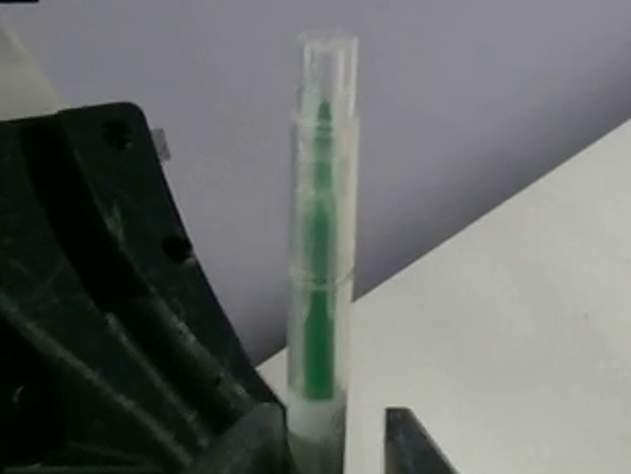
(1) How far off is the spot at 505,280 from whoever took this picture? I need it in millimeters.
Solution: 614 mm
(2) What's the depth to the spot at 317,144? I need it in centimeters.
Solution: 11 cm
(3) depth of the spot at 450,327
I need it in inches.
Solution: 24 in
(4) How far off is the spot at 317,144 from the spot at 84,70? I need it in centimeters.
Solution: 54 cm
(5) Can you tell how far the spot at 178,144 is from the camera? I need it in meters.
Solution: 0.65 m
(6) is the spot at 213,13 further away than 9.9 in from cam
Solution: Yes
